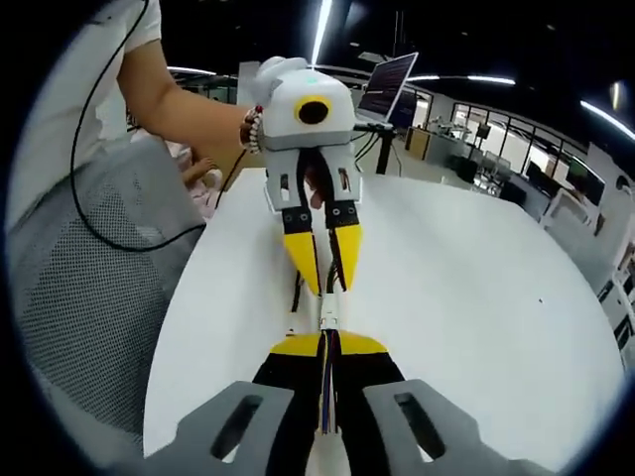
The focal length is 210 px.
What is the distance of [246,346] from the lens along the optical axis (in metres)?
0.168

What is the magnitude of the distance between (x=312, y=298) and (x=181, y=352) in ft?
0.498

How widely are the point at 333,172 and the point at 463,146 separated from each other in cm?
579.7

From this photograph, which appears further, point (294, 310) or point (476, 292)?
point (476, 292)

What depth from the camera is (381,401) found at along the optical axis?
48mm

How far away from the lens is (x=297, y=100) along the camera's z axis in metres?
0.129

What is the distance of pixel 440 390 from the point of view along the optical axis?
0.142 meters

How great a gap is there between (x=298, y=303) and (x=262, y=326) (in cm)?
4.6

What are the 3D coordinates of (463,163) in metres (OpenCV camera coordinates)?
(3.283, -1.882, 3.940)

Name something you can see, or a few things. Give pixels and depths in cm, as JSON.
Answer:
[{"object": "connector", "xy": [327, 318], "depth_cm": 13.9}, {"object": "laptop", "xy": [389, 88], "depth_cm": 47.5}]

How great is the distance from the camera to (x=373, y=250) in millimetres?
300

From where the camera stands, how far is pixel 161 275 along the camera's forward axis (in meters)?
0.206

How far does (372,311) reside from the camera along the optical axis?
0.706 feet

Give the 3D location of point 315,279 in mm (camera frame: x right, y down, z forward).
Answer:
(-8, 27, 154)

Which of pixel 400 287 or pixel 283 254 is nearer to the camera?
pixel 400 287

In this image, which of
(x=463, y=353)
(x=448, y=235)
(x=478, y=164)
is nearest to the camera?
(x=463, y=353)

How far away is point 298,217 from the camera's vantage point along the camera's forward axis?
0.161m

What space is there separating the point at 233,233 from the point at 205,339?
17.2 centimetres
